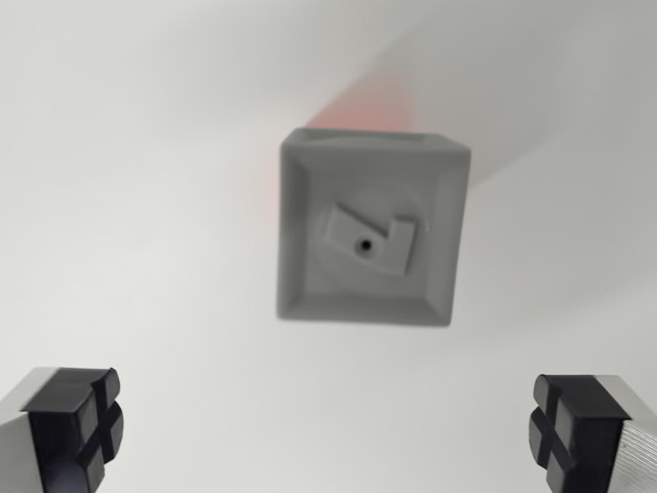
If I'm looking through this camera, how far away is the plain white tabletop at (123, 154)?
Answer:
10.0 in.
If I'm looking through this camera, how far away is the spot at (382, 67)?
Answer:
9.5 in.
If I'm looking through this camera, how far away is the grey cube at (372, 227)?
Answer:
6.1 in.
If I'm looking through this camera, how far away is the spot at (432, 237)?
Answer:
6.1 in.
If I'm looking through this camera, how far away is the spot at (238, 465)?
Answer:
11.9 in.
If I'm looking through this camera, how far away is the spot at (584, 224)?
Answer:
10.3 in.
